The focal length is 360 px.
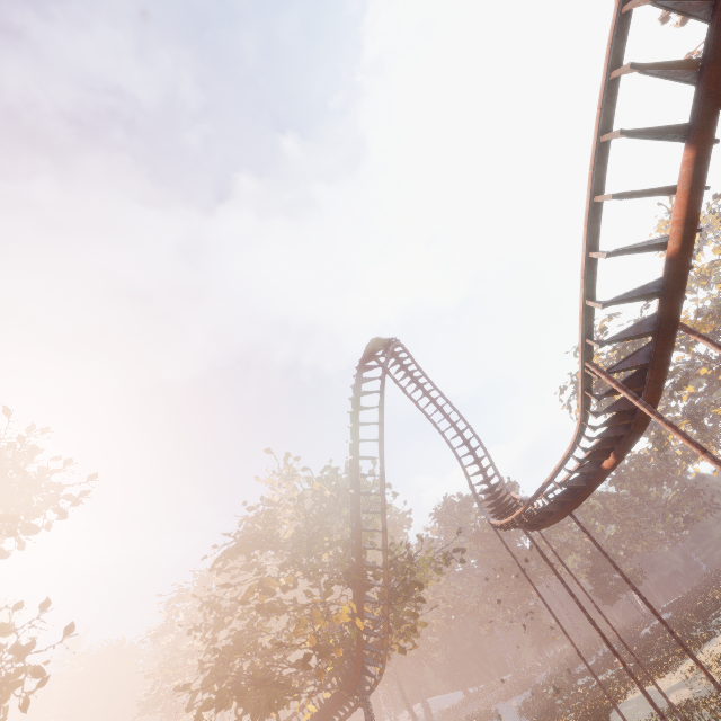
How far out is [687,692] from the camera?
68.5ft

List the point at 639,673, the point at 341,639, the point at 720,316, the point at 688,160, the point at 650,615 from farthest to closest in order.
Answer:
the point at 650,615 > the point at 720,316 > the point at 639,673 > the point at 341,639 > the point at 688,160

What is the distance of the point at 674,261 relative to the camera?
6.40 meters

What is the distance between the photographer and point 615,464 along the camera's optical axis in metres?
11.7

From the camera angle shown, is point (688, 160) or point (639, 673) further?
point (639, 673)

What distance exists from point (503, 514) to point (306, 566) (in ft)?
38.4

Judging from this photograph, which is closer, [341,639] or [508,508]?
[341,639]

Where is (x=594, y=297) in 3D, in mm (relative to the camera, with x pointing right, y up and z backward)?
(4744, 1269, -7316)

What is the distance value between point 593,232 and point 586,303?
1380 mm

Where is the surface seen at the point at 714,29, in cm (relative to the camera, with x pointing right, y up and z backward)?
(536, 500, -545)

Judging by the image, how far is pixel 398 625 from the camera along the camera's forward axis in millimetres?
20359

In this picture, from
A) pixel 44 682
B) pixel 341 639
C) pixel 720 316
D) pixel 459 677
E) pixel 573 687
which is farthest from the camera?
pixel 459 677

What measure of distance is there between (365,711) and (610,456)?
19.5m

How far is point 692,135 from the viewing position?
5.78 m

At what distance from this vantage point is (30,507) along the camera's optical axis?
522 inches

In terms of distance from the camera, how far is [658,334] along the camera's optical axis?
7.22 m

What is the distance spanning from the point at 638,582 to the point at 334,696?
149 feet

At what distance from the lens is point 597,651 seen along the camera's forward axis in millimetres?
48938

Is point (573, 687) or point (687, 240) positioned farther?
point (573, 687)

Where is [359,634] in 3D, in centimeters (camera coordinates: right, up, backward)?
(-3, -1345, -1767)

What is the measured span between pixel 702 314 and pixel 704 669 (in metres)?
49.4

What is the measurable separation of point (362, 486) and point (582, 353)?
63.3 ft

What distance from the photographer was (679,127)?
5.84m
